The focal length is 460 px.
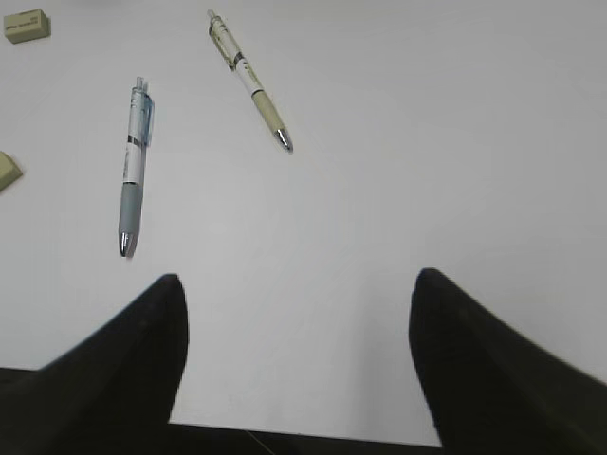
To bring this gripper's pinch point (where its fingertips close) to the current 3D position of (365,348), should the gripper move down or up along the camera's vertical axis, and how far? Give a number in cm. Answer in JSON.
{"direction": "down", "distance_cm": 6.5}

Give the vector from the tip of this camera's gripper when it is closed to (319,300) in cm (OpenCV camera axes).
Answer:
(1.1, 3.7, 19.6)

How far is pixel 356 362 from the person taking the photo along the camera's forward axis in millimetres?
304

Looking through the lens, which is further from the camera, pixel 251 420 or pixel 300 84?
pixel 300 84

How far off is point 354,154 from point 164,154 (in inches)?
5.72

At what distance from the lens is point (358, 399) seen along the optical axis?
0.30 m

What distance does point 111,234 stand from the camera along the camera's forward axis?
338 millimetres

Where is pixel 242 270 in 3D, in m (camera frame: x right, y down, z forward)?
(-0.044, 0.042, 0.326)

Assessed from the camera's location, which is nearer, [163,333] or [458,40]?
[163,333]

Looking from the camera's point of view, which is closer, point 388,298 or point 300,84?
point 388,298

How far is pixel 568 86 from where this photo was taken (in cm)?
36.6

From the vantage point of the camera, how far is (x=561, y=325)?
1.010ft

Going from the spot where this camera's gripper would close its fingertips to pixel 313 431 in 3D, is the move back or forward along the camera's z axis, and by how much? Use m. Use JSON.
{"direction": "forward", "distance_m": 0.170}

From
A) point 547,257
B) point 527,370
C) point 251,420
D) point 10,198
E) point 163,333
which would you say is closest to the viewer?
point 527,370

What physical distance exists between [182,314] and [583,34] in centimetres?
40.6

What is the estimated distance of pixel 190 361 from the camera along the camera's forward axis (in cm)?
30.7

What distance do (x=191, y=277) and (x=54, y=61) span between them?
22.3 cm

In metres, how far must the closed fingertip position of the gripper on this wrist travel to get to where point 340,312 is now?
0.20

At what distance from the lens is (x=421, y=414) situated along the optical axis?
0.29 meters

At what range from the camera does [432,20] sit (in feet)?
1.28

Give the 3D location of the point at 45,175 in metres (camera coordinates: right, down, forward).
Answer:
(-0.197, -0.026, 0.356)

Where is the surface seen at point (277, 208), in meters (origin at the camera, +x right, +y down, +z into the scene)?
(-0.020, -0.002, 0.340)

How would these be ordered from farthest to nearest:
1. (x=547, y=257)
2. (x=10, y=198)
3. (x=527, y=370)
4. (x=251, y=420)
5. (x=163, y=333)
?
1. (x=10, y=198)
2. (x=547, y=257)
3. (x=251, y=420)
4. (x=163, y=333)
5. (x=527, y=370)

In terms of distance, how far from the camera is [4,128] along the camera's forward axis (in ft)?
1.22

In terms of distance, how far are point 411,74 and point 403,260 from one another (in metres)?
0.15

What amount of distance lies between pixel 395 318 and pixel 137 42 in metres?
0.30

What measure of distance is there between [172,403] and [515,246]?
0.920 feet
